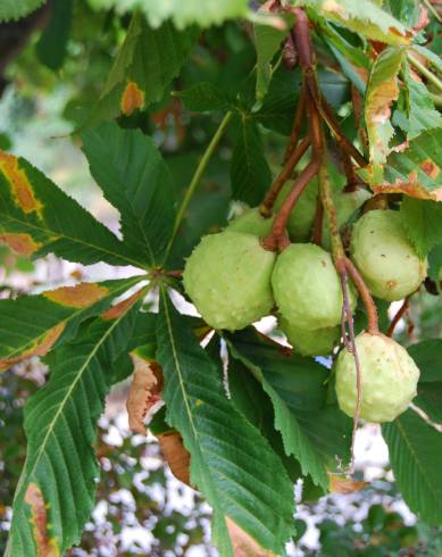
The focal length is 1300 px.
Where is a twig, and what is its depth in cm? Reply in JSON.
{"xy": [344, 297], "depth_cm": 64.1}
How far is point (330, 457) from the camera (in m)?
0.716
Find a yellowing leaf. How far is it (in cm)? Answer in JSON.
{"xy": [381, 107], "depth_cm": 62.8}
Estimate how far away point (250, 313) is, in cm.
67.7
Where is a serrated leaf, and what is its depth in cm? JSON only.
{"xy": [298, 405], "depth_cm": 72.4}
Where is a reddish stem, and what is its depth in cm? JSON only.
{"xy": [356, 357], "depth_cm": 63.0}
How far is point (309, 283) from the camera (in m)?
0.641
